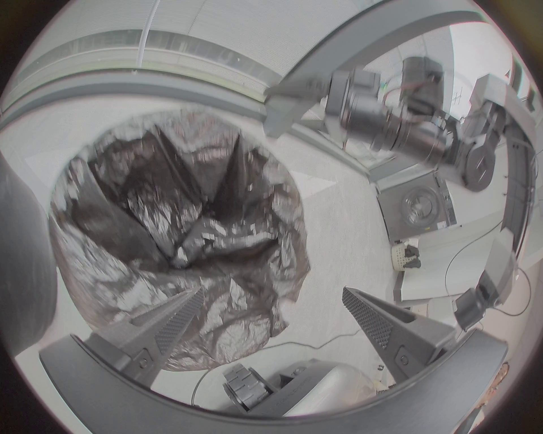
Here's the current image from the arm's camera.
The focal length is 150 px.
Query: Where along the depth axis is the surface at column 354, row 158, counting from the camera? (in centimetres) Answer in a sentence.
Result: The surface at column 354, row 158 appears at a camera distance of 116.1 cm.
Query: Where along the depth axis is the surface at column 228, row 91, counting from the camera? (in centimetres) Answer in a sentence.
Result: The surface at column 228, row 91 appears at a camera distance of 42.6 cm.
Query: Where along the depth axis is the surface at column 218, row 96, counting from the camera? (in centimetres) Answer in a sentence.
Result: The surface at column 218, row 96 appears at a camera distance of 40.3 cm.
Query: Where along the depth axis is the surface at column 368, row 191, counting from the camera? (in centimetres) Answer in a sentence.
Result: The surface at column 368, row 191 appears at a camera distance of 135.9 cm.
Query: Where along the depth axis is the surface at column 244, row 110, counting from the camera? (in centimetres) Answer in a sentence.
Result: The surface at column 244, row 110 appears at a camera distance of 48.9 cm.
